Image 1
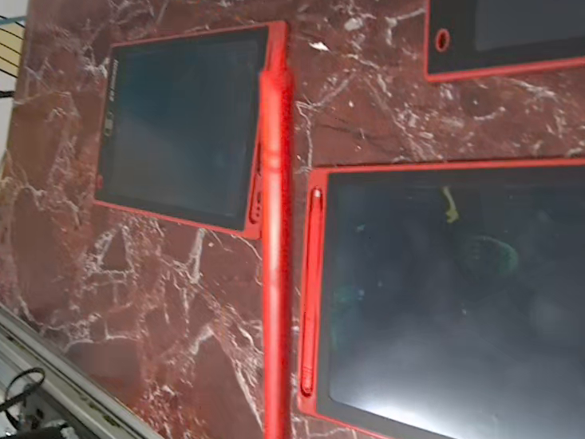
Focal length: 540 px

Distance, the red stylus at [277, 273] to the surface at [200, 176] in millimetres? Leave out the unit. 349
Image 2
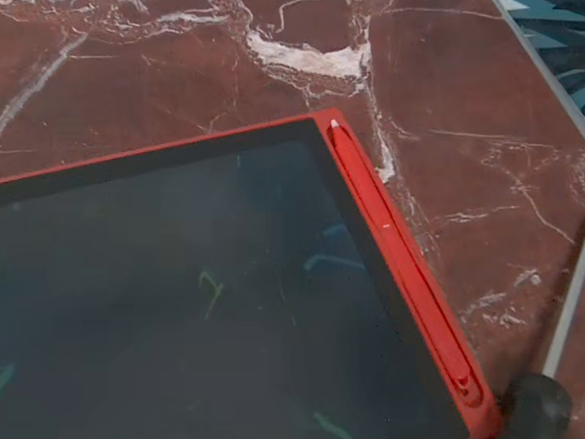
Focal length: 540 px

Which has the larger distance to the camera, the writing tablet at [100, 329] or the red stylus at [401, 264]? red stylus
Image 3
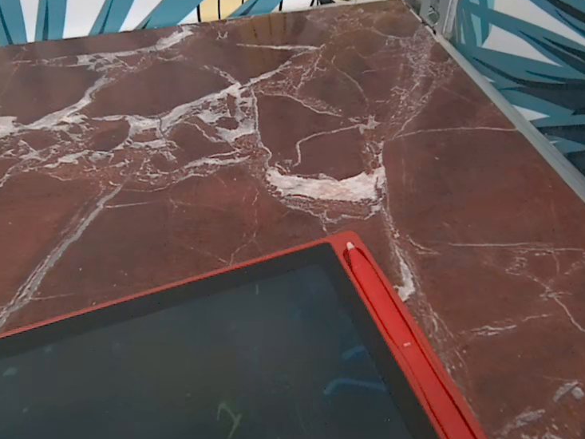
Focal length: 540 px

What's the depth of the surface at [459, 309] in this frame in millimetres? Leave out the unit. 242
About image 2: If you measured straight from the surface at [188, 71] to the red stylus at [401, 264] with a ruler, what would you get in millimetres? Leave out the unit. 131
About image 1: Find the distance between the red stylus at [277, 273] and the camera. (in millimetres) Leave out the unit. 77
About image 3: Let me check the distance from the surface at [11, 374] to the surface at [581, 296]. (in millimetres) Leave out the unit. 246
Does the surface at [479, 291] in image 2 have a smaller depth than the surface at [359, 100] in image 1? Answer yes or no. Yes.
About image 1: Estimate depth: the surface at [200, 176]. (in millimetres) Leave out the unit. 416
